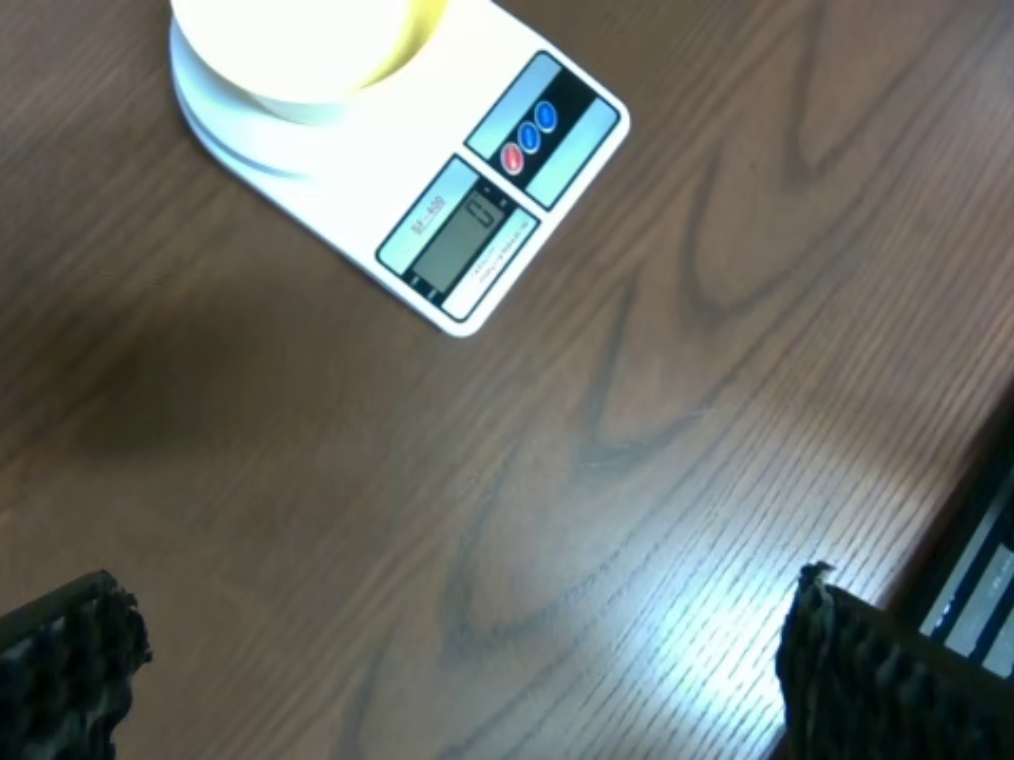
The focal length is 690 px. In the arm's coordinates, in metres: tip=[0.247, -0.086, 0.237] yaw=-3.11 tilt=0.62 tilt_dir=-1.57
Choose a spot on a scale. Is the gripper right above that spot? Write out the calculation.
Scale: pixel (434, 182)
Where the gripper would land: (451, 533)
Error right in the image ≈ -0.011 m
Error up in the image ≈ 0.170 m
Image right, in the arm's axes = (cos(yaw), sin(yaw)) = (cos(-3.11), sin(-3.11)) = (-1.000, -0.032)
Image up, in the arm's axes = (-sin(yaw), cos(yaw)) = (0.032, -1.000)
Move = error right × image right + error up × image up = -0.011 × (-1.000, -0.032) + 0.170 × (0.032, -1.000) = (0.016, -0.170) m
Target = tip + move = (0.247, -0.086) + (0.016, -0.170) = (0.263, -0.256) m
Length of the move = √(0.016² + (-0.170)²) = 0.171 m
Lined up (within 0.02 m)? 0.171 ≥ 0.02, so no
